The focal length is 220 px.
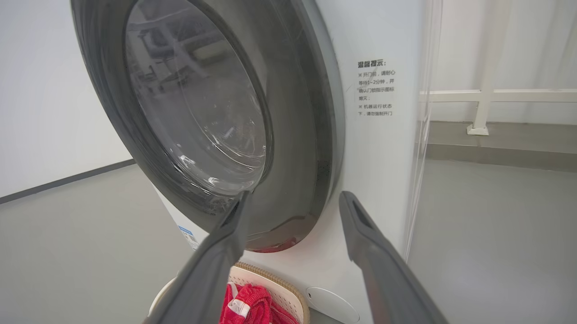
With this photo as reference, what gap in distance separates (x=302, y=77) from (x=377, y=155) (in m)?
0.10

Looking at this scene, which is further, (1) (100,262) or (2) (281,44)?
(1) (100,262)

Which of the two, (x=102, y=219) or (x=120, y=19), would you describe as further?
(x=102, y=219)

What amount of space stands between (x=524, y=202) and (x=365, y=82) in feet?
2.61

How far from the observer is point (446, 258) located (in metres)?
0.53

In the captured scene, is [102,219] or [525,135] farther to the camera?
[102,219]

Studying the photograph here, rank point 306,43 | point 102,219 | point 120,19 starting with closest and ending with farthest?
point 306,43
point 120,19
point 102,219

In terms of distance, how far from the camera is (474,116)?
32.54 inches

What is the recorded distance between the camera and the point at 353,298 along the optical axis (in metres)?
0.35

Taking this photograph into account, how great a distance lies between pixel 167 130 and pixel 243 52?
29.5 cm

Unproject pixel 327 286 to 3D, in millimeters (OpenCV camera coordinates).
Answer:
(74, 220, 378)

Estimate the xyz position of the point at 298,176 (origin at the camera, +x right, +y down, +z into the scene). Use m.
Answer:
(0.013, 0.018, 0.235)

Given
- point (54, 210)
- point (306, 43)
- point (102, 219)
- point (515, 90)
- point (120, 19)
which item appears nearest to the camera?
point (306, 43)

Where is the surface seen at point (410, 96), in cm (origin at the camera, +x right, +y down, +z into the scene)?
(9.7, -4.9, 16.9)

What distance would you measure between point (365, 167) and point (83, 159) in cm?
181.0

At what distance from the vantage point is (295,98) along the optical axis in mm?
188

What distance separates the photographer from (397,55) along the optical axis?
6.30 inches

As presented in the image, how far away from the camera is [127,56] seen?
1.095 feet

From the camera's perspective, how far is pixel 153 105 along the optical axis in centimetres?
39.9

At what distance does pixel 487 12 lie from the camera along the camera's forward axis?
707 mm

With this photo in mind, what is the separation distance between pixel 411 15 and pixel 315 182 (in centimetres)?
15.6

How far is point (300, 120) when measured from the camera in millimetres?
196

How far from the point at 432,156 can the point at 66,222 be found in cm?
167.7
